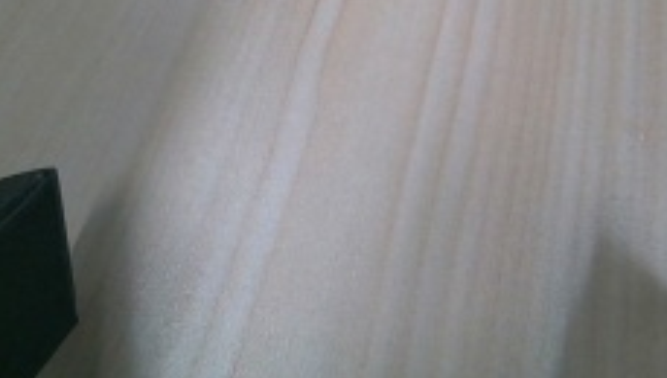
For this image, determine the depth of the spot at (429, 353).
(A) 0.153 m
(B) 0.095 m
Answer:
B
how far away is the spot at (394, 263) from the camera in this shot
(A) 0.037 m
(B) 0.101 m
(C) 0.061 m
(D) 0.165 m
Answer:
B
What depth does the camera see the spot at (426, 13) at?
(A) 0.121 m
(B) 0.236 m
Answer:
A
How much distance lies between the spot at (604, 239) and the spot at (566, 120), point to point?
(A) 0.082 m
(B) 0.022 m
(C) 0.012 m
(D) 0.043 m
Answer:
B
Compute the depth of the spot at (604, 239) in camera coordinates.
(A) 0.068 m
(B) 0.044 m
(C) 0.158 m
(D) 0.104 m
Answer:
D
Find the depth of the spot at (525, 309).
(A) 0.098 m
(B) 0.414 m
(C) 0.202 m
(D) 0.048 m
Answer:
A
